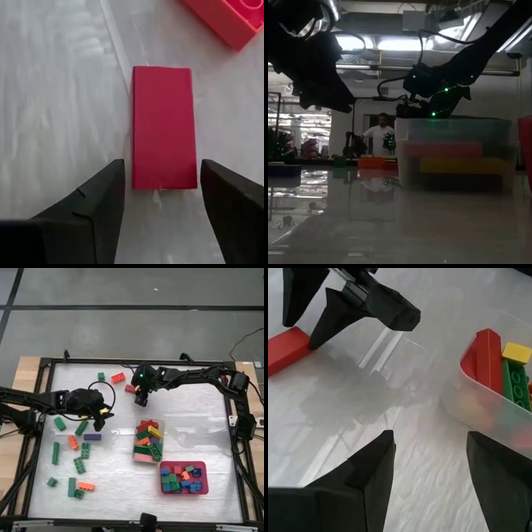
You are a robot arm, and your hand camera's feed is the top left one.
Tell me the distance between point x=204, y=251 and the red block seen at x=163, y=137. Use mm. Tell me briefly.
Estimated: 60 millimeters.
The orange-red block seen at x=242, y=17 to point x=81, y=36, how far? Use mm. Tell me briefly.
Roughly 87 millimeters in a straight line.
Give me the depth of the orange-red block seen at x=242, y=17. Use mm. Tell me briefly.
I'd say 121 millimeters.
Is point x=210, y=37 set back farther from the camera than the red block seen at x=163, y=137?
yes
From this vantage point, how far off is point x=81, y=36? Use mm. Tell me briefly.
Maybe 139 millimeters.
